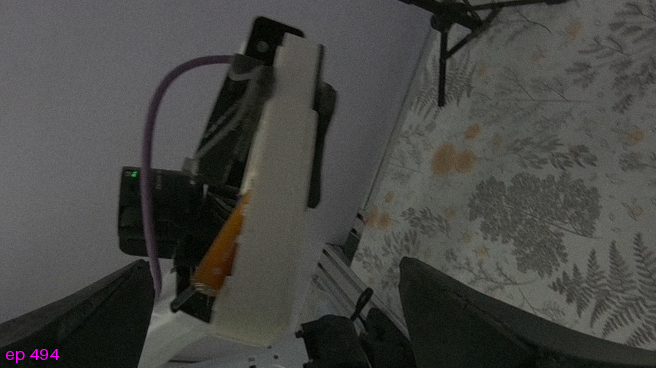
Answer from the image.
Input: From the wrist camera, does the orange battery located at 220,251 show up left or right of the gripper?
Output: left
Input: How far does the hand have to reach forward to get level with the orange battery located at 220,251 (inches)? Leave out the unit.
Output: 0.2
